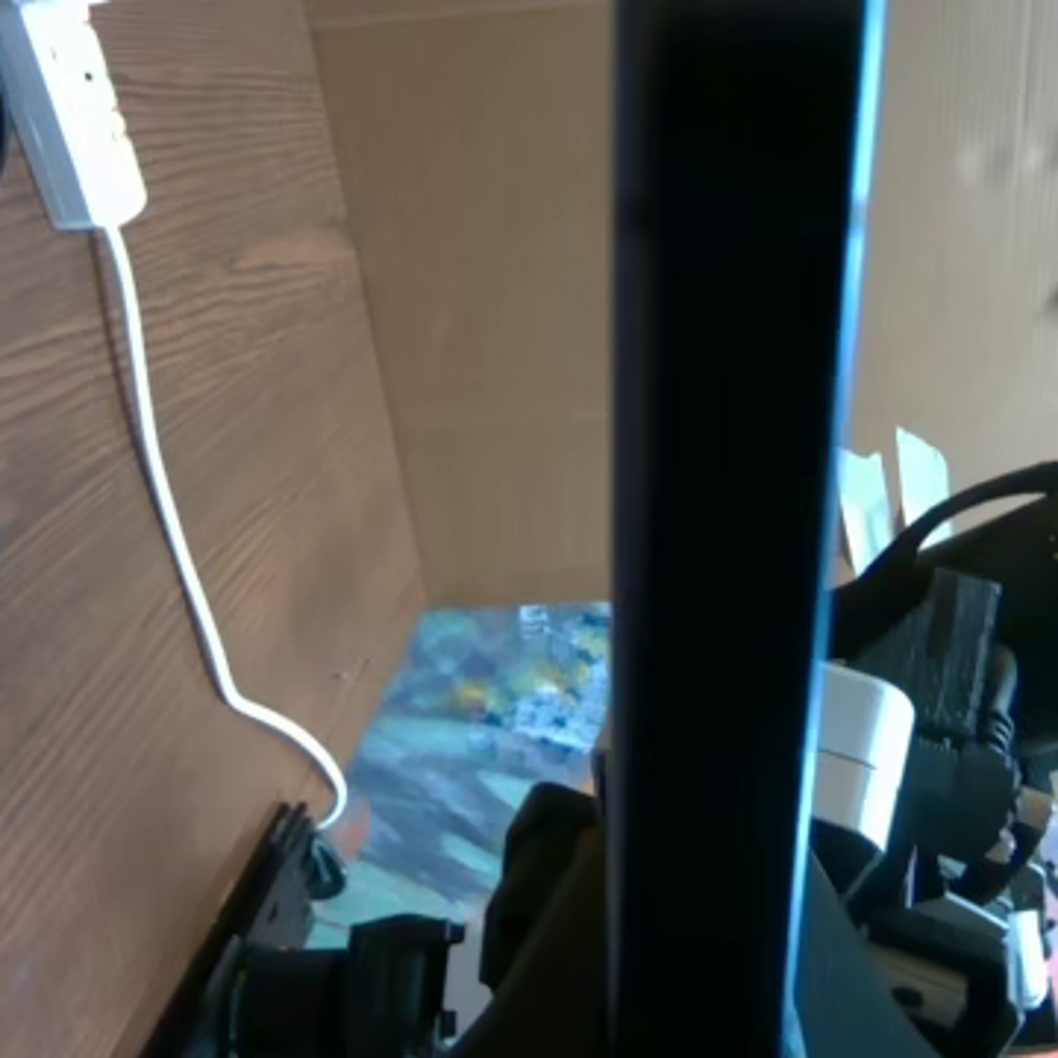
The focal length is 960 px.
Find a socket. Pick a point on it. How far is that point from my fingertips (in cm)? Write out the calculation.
Where the fingertips would meet: pixel (644, 869), depth ≈ 9.5 cm
Socket: pixel (48, 63), depth ≈ 45.5 cm
Ahead = object depth − fingertip depth = 45.5 − 9.5 = 36.0 cm
Right of the fingertips ≈ -29.1 cm
Down from the fingertips ≈ -26.0 cm
Distance = √(ahead² + right² + down²) = √(36.0² + (-29.1)² + (-26.0)²) = 53.1 cm
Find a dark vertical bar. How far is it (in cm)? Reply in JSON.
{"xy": [715, 765], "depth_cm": 5.6}
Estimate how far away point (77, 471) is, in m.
0.49
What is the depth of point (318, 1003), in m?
0.54
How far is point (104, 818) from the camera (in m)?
0.50
